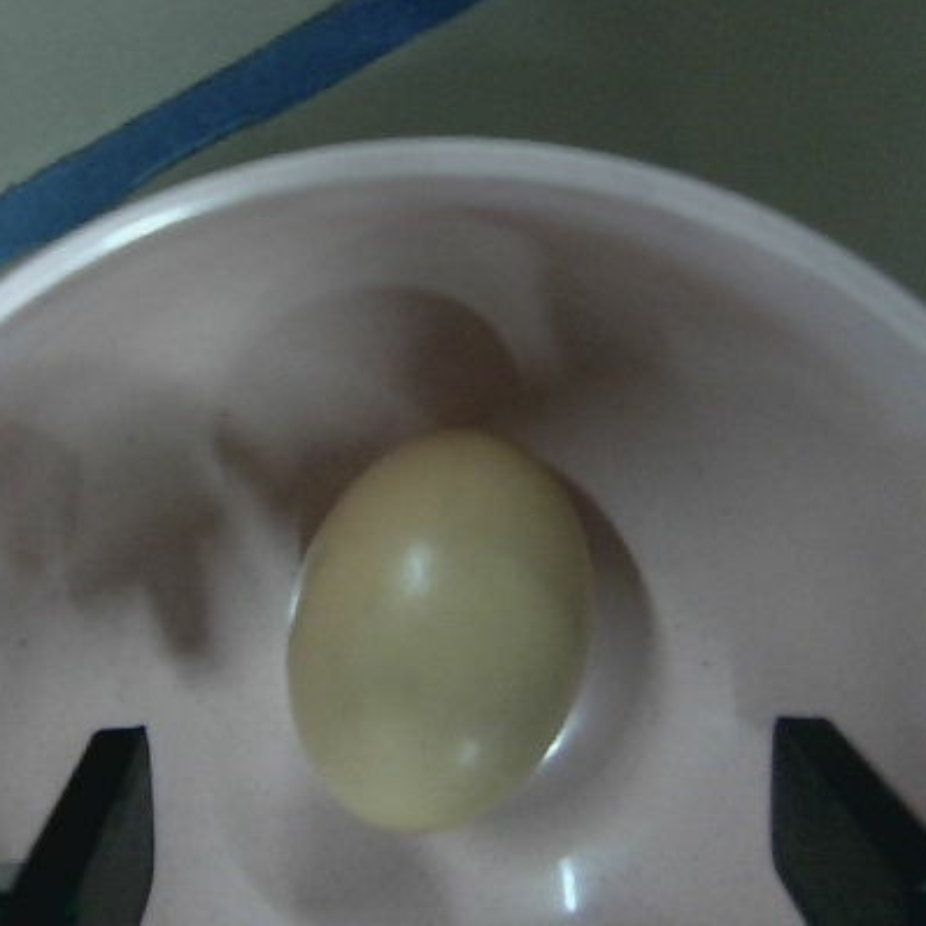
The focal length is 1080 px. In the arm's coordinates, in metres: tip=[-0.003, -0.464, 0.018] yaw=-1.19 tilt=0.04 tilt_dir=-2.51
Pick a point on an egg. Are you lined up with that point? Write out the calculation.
Egg: pixel (438, 640)
Where the gripper would land: (452, 758)
Offset right in the picture ≈ -0.002 m
Offset up in the picture ≈ 0.024 m
Picture right, in the arm's axes = (cos(yaw), sin(yaw)) = (cos(-1.19), sin(-1.19)) = (0.372, -0.928)
Picture up, in the arm's axes = (-sin(yaw), cos(yaw)) = (0.928, 0.372)
Move = offset right × picture right + offset up × picture up = -0.002 × (0.372, -0.928) + 0.024 × (0.928, 0.372) = (0.022, 0.011) m
New position = tip + move = (-0.003, -0.464) + (0.022, 0.011) = (0.019, -0.453) m
Distance to move = √(0.022² + 0.011²) = 0.025 m
Lined up (within 0.02 m)? 0.025 ≥ 0.02, so no
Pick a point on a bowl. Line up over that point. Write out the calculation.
Bowl: pixel (45, 547)
Where the gripper would land: (452, 758)
Offset right in the picture ≈ -0.059 m
Offset up in the picture ≈ 0.033 m
Picture right, in the arm's axes = (cos(yaw), sin(yaw)) = (cos(-1.19), sin(-1.19)) = (0.372, -0.928)
Picture up, in the arm's axes = (-sin(yaw), cos(yaw)) = (0.928, 0.372)
Move = offset right × picture right + offset up × picture up = -0.059 × (0.372, -0.928) + 0.033 × (0.928, 0.372) = (0.009, 0.067) m
New position = tip + move = (-0.003, -0.464) + (0.009, 0.067) = (0.006, -0.397) m
Distance to move = √(0.009² + 0.067²) = 0.068 m
Lined up to begin with (within 0.02 m)? 0.068 ≥ 0.02, so no
